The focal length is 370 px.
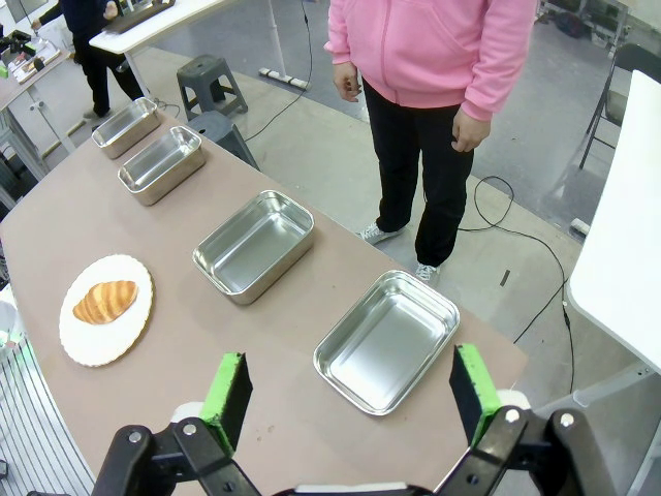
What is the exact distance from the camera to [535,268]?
151.5 cm

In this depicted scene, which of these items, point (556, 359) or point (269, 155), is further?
point (269, 155)

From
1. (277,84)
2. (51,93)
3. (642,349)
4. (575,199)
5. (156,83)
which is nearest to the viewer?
(642,349)

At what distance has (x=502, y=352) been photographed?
485mm

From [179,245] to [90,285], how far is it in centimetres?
20.2

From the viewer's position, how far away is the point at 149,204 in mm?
708

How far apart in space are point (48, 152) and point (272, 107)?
2.04 metres

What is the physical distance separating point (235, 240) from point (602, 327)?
648 millimetres

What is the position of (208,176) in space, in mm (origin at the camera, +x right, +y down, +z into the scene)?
(-258, -166, 743)

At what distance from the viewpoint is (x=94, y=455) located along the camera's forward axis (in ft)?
1.48

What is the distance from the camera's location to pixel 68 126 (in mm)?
2692

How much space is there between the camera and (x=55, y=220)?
0.74 m

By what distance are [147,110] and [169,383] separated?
75.8cm

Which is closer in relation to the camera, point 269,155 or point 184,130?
point 184,130

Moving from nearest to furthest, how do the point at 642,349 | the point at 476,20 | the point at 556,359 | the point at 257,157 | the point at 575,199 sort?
the point at 642,349
the point at 476,20
the point at 556,359
the point at 575,199
the point at 257,157

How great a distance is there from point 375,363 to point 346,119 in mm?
1991

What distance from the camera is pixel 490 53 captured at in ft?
2.03

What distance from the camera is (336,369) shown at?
49.9 centimetres

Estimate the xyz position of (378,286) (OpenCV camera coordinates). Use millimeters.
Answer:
(66, 44, 513)

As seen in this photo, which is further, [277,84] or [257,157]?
[277,84]

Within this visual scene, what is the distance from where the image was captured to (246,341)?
54.0 centimetres

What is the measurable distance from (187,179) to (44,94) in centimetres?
449.9

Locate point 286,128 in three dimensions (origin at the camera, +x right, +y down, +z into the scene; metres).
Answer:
(-0.279, -0.797, 2.247)
